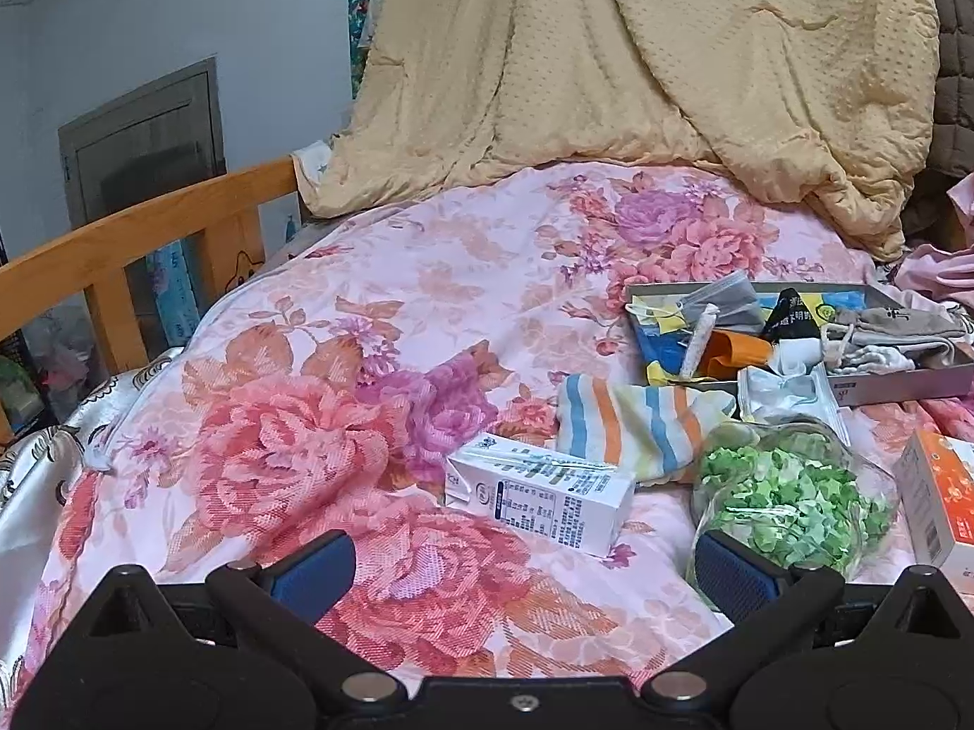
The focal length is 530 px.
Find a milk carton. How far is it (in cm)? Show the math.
Position in the image: (541, 497)
Edges: (448, 461), (625, 517)
Span in pixels = √((625 - 448)² + (517 - 461)²) = 186 px
Physical span ≈ 11.5 cm
Distance = focal length · physical span / span in pixels = 530 · 11.5 / 186 = 32.8 cm
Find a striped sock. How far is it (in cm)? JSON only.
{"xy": [625, 434], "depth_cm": 37.5}
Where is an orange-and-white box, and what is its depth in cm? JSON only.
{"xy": [957, 508], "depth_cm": 25.8}
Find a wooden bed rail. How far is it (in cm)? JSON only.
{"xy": [118, 254], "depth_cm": 39.3}
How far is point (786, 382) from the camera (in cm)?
37.0
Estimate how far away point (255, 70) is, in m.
1.154
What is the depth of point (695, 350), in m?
0.407
